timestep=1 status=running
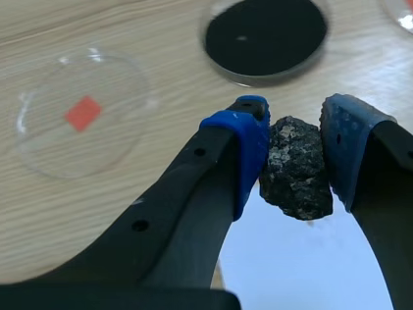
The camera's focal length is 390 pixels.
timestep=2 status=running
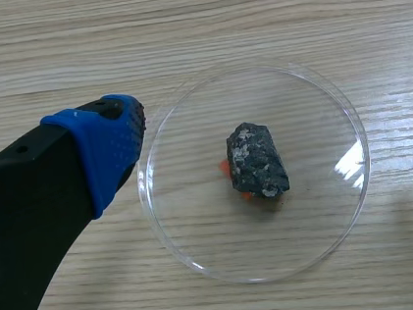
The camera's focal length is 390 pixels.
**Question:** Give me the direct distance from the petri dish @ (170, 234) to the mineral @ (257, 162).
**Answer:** 4.6 centimetres

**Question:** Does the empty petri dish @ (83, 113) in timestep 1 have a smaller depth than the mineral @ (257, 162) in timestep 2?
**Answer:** No

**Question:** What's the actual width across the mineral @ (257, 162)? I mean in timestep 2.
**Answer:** 2.0 centimetres

